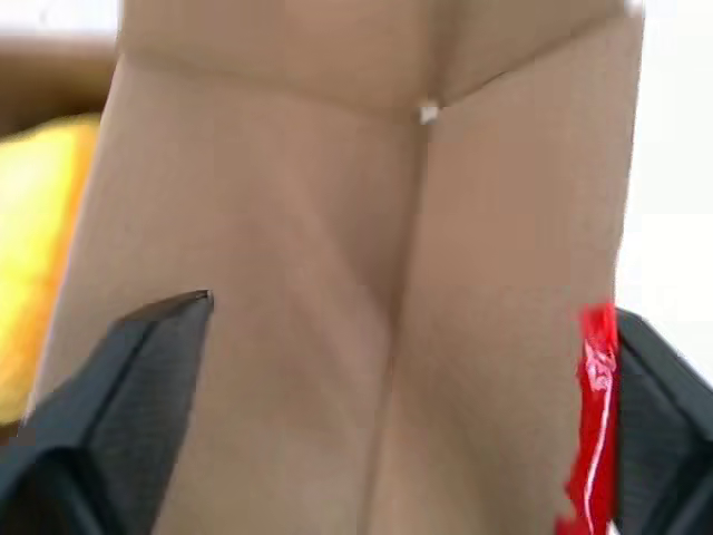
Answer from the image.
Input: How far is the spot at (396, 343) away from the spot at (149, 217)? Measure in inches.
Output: ~2.8 inches
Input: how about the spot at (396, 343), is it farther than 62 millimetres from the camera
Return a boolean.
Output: True
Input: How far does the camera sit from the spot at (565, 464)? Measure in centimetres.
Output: ~7.2 centimetres
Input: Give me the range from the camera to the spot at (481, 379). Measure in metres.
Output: ~0.089 metres
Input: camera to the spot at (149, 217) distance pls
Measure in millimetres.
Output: ~101 millimetres
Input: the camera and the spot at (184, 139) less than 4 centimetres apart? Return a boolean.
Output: False
